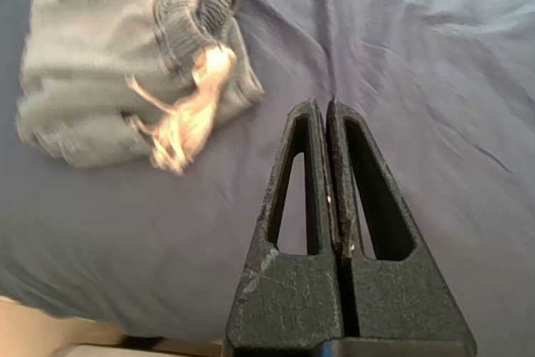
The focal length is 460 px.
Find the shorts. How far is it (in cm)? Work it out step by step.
Pixel: (107, 65)
Edges: (21, 82), (239, 32)
Size in the image = √((239 - 21)² + (82 - 32)²) = 224 px
Real size ≈ 24.5 cm
Depth = focal length · real size / size in the image = 460 · 24.5 / 224 = 50.3 cm
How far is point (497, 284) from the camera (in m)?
0.391
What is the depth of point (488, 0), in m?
0.566
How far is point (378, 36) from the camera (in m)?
0.556
